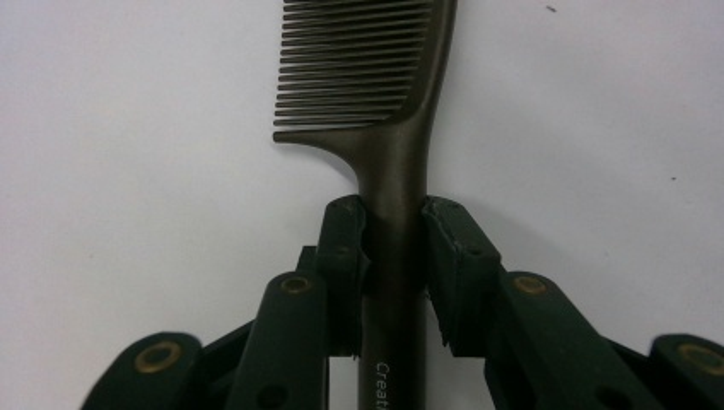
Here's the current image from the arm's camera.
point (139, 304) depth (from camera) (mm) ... 118
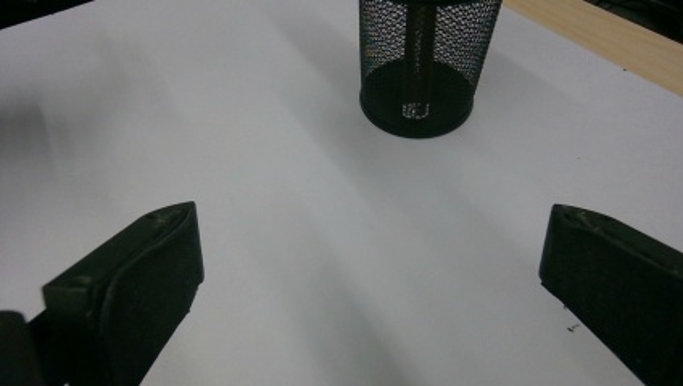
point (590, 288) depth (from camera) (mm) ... 76
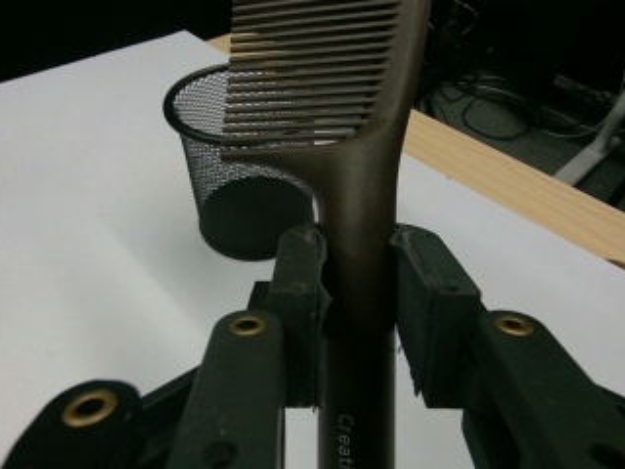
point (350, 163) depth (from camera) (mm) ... 81
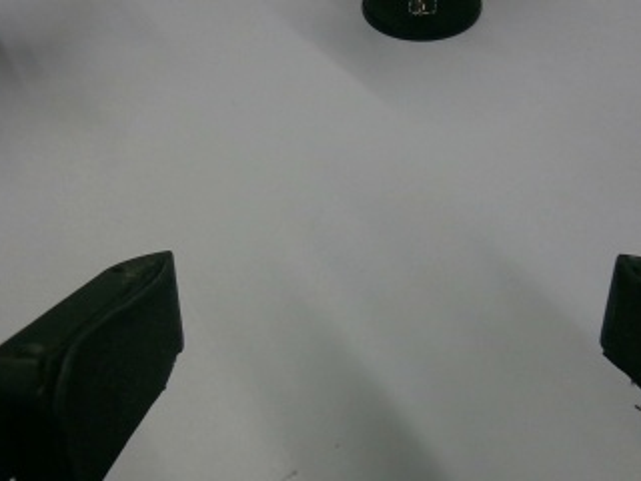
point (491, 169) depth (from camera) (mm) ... 218
